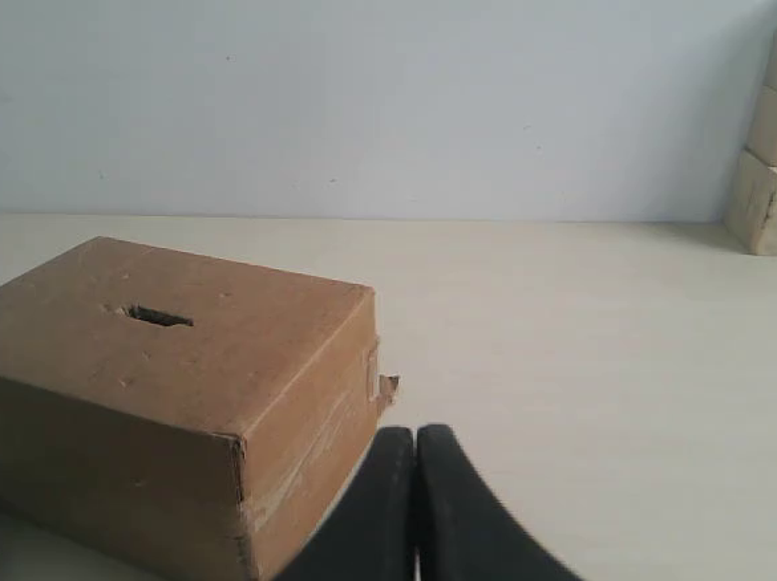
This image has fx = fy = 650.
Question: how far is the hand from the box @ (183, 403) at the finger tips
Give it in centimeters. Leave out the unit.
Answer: 17.5

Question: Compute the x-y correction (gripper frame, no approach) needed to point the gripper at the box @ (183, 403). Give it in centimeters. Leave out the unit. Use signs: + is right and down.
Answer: -9.0, 6.3

